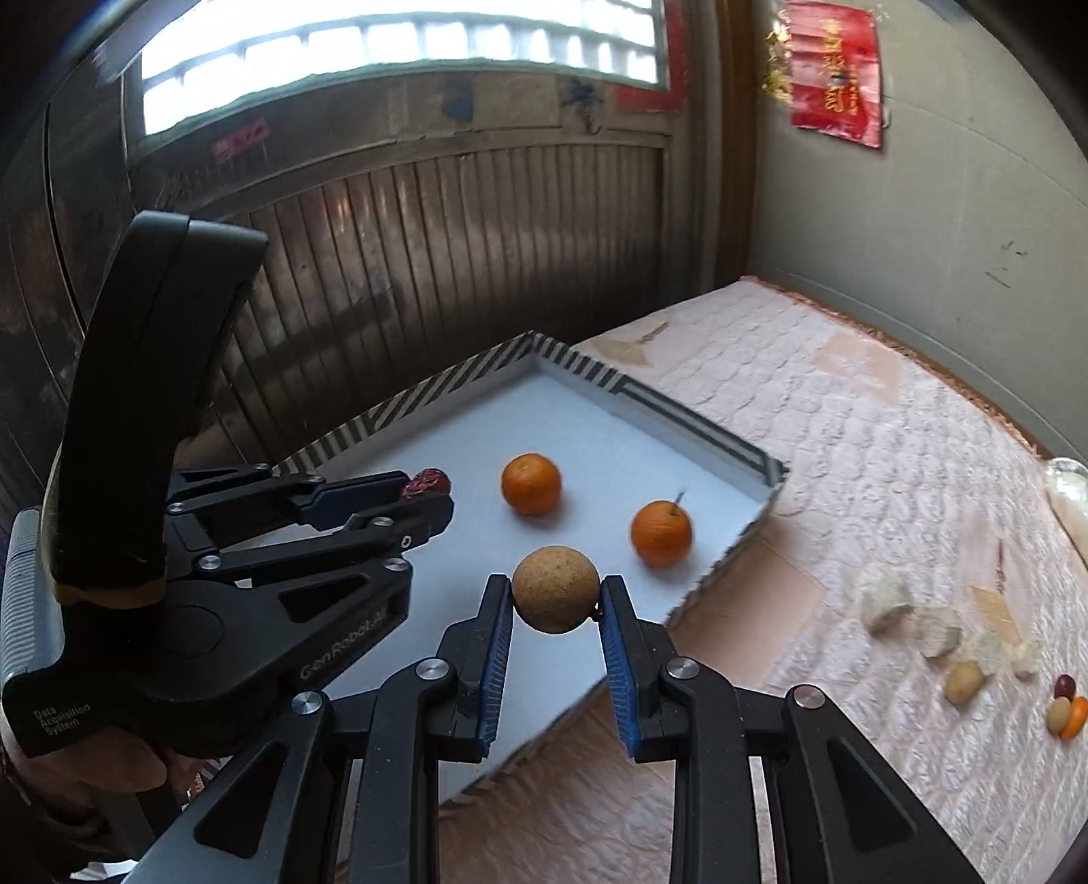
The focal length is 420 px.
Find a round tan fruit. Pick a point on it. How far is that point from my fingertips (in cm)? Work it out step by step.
Where the fingertips would meet: pixel (550, 597), depth ~ 12.9 cm
Round tan fruit: pixel (556, 589), depth ~ 10.9 cm
Forward = object depth - fingertip depth = 10.9 - 12.9 = -2.0 cm
Right of the fingertips ~ 0.2 cm
Down from the fingertips ~ -0.8 cm
Distance = sqrt(forward**2 + right**2 + down**2) = sqrt((-2.0)**2 + 0.2**2 + (-0.8)**2) = 2.2 cm
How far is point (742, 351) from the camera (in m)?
0.36
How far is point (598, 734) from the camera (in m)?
0.15
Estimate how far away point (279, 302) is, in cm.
27.7
